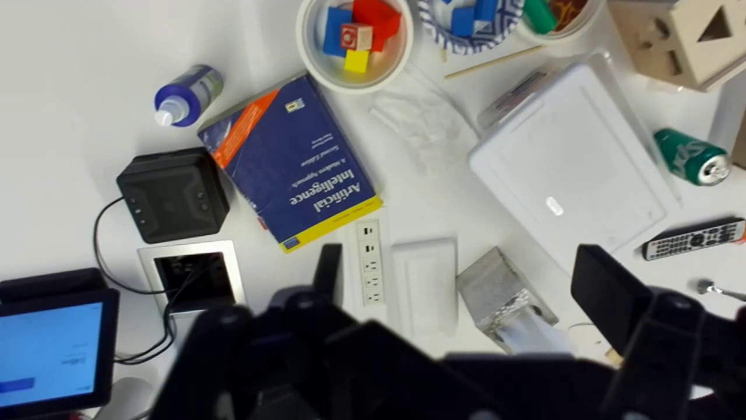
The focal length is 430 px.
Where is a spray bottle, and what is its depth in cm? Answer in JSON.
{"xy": [191, 93], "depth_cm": 51.8}
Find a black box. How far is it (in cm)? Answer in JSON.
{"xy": [171, 197], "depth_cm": 62.8}
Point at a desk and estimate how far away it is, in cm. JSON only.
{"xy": [69, 75], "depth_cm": 59.8}
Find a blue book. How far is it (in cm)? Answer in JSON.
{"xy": [301, 158], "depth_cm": 65.5}
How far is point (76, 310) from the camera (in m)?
0.717
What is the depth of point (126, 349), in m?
0.846
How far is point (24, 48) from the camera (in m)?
0.575
